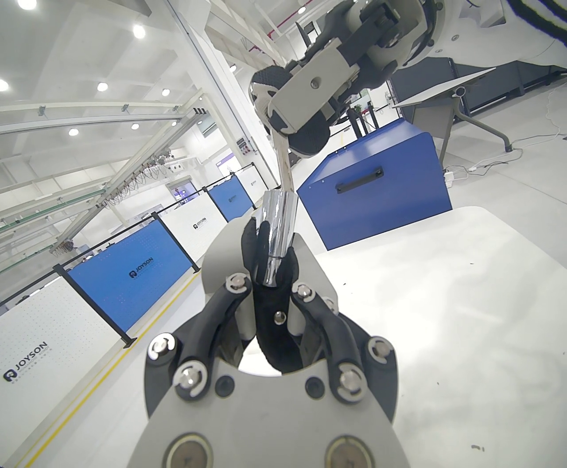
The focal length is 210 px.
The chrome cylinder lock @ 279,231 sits 0.12 m from the camera.
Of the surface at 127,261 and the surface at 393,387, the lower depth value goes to the surface at 393,387.
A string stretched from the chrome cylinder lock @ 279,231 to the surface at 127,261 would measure 4.05 m.
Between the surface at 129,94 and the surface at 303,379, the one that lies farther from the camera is the surface at 129,94.
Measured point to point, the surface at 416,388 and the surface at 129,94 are 6.41 m apart.
